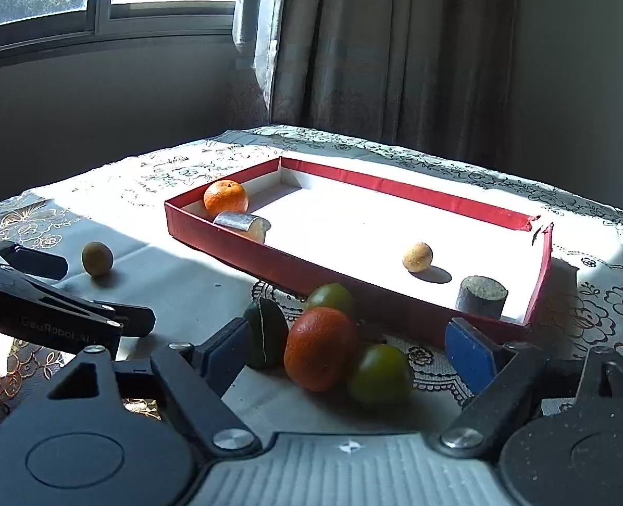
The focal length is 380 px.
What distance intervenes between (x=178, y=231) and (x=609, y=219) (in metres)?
0.561

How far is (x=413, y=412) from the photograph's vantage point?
0.193 metres

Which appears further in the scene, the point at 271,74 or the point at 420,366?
the point at 271,74

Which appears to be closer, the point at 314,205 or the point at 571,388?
the point at 571,388

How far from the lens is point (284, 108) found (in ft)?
2.719

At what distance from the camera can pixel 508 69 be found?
3.604 feet

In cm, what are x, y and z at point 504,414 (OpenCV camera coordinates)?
(3.5, 3.0, 6.1)

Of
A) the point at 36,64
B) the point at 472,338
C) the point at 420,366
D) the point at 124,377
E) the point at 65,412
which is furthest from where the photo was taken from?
the point at 36,64

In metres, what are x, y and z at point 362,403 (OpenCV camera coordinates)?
(0.025, 0.078, 0.191)

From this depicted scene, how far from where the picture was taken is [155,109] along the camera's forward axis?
0.862 m

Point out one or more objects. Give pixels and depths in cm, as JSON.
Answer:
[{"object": "brownish-green fruit", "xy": [97, 258], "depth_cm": 28.0}, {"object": "red tray", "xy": [352, 286], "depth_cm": 24.8}, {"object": "small tan ball", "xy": [418, 257], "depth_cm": 30.3}]

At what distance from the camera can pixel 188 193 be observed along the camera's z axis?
363 mm

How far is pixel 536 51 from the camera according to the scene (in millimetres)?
1004

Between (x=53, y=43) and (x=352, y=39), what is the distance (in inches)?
28.65

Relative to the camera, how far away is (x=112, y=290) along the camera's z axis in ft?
0.902

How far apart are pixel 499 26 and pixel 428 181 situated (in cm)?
96.2

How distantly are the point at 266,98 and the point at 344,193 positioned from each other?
1.604ft

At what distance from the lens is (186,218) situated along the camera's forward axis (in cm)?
32.2
